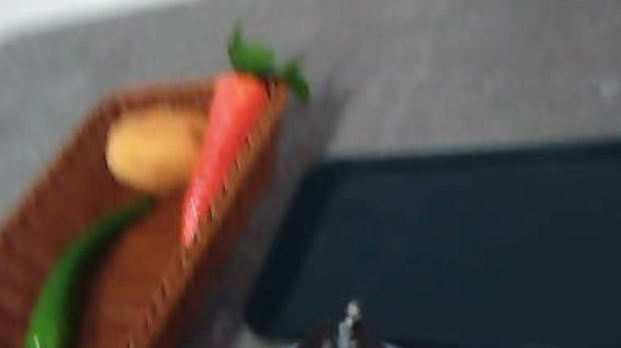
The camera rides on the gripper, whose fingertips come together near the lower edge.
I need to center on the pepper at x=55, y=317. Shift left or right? left
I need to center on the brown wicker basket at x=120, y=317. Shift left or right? left
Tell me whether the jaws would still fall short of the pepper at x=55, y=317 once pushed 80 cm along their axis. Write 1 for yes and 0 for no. 0
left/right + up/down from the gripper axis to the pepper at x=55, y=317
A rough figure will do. left by 19 cm, then down by 18 cm
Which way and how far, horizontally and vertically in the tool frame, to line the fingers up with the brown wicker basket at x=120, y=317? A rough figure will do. left by 15 cm, then down by 19 cm
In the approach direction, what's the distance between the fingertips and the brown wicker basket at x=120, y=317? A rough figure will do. 34 cm
